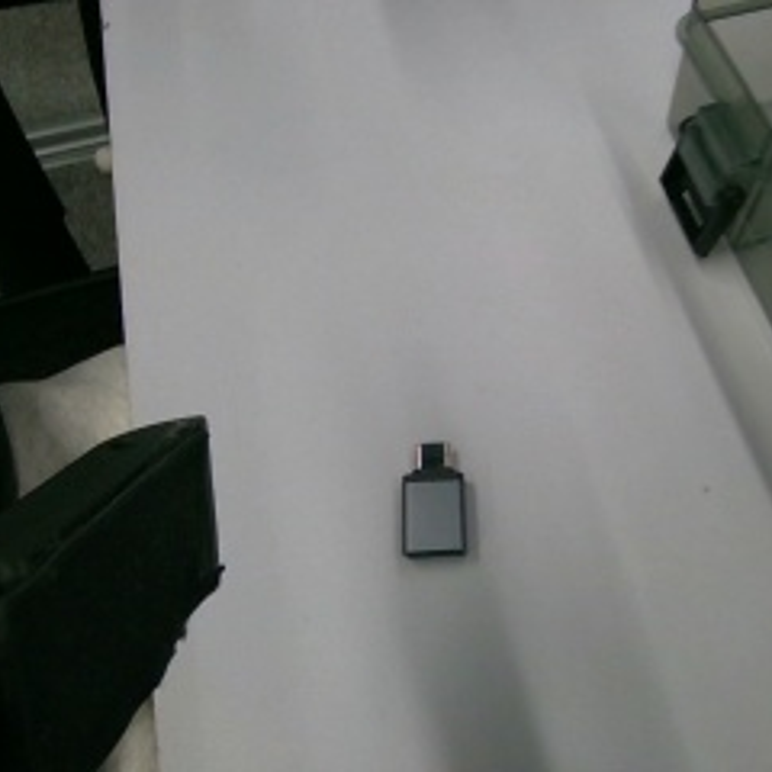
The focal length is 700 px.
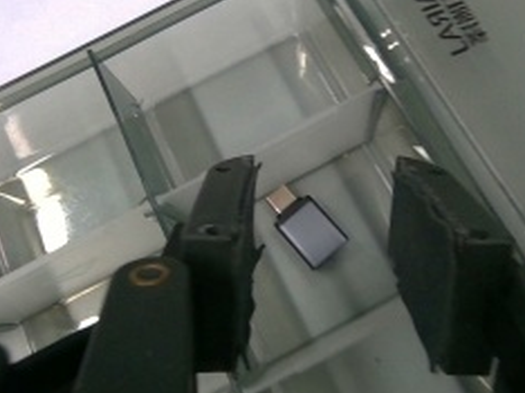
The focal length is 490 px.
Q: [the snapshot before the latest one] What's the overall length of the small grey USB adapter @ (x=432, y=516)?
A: 26mm
